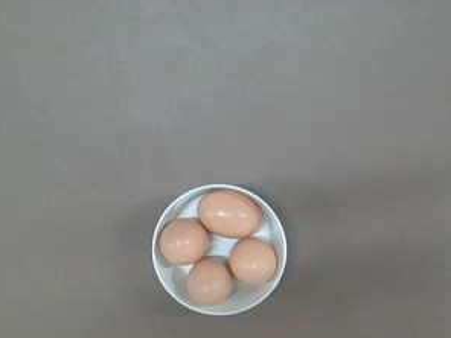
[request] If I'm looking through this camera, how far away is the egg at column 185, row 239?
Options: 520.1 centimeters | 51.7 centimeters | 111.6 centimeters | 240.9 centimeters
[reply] 51.7 centimeters
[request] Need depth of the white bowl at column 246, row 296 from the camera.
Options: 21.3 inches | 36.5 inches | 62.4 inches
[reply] 21.3 inches
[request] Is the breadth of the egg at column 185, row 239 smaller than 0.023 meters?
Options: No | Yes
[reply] No
